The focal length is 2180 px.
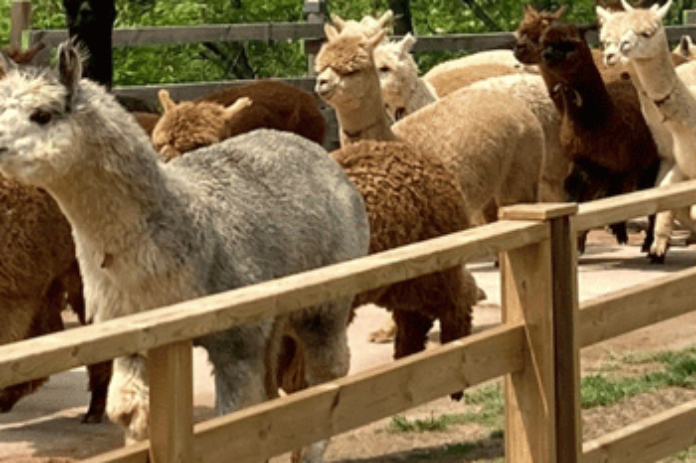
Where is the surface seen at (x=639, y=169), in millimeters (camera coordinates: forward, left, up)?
(15108, -2004, 425)

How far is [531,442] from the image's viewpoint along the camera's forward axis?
581cm

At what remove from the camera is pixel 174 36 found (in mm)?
17883

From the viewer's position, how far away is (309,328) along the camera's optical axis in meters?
8.17

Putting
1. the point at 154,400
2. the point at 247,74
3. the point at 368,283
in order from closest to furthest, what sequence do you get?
the point at 154,400
the point at 368,283
the point at 247,74

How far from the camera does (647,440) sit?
6.39 metres

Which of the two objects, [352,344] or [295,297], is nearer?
[295,297]

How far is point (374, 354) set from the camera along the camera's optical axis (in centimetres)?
1121

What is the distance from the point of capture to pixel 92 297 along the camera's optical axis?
7.46m

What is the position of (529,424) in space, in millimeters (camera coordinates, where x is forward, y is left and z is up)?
(5817, -482, -512)

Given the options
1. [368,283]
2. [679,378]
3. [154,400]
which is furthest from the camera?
[679,378]

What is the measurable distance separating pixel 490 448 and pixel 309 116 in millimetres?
4869

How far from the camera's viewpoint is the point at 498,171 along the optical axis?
44.6 ft

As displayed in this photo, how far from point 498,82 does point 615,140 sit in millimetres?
899

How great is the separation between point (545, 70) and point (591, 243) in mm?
2491

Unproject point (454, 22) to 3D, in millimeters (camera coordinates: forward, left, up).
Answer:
(30724, -1494, 2936)

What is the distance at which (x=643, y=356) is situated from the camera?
11.2 meters

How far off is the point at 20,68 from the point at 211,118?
2830 mm

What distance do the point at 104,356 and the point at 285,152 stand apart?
3.98 meters

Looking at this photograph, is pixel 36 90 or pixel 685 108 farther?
pixel 685 108

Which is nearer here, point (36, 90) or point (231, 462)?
point (231, 462)

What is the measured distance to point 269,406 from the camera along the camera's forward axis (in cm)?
492

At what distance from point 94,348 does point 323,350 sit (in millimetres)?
3809
